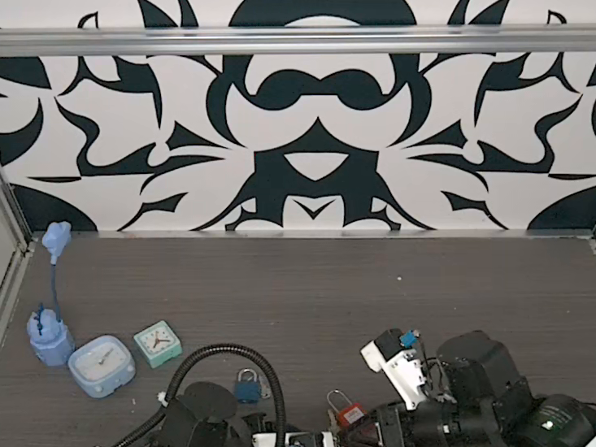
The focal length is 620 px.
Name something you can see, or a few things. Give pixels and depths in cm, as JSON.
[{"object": "blue flower toy", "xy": [51, 343], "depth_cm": 99.9}]
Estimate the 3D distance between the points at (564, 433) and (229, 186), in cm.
81.2
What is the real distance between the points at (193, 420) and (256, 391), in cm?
42.7
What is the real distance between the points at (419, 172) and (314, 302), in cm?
32.3
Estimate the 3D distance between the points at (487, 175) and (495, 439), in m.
0.74
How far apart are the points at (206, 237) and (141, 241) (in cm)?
13.1
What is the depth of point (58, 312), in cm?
98.8
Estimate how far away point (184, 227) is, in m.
1.27
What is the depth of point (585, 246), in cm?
125.3
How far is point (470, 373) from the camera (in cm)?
60.4
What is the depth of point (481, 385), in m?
0.60
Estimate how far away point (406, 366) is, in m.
0.70
